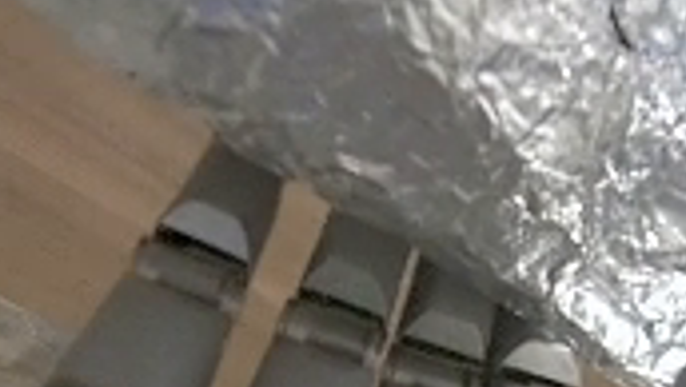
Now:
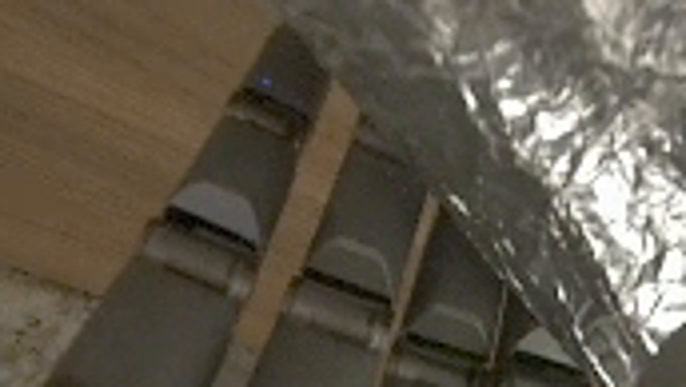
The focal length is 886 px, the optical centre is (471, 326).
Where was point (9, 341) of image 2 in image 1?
out of view
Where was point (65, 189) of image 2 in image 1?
out of view
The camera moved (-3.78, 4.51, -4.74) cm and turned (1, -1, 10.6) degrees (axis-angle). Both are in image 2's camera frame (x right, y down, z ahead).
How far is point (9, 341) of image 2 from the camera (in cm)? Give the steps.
Same point in image 1: out of view, so can't triangulate
Depth ≈ 43.5 cm
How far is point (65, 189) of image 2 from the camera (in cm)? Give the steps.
Same point in image 1: out of view, so can't triangulate
Depth ≈ 37.5 cm
